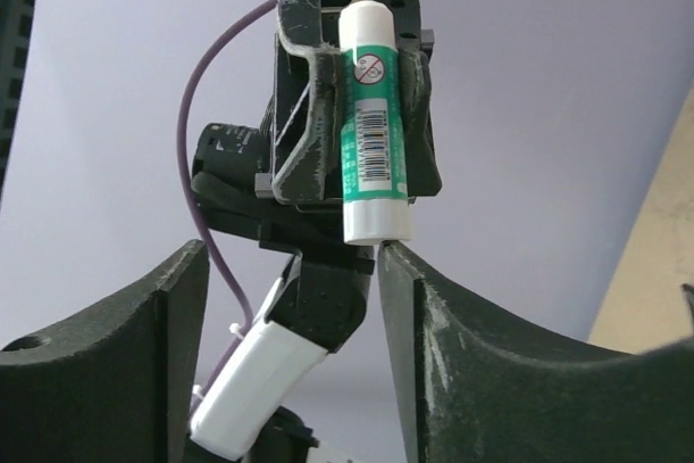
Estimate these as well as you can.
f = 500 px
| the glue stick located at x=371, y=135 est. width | 0.6 inches |
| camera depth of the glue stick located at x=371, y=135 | 5.6 inches |
